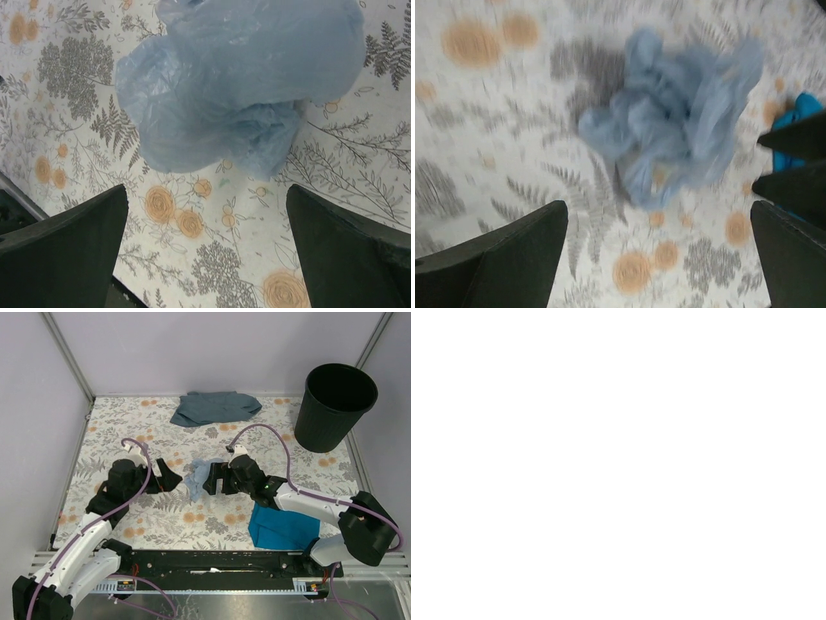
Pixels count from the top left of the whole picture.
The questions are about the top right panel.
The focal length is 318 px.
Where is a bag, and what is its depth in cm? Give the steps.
Location: (675, 123)
Edge pixels: (624, 189), (710, 51)
Size in the image = √((710 − 624)² + (189 − 51)²) = 163 px
True size ≈ 14.4 cm
Depth = focal length × true size ÷ size in the image = 318 × 14.4 ÷ 163 = 28.1 cm
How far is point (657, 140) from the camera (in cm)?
26.0
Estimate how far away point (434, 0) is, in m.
0.238
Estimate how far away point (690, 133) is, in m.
0.223
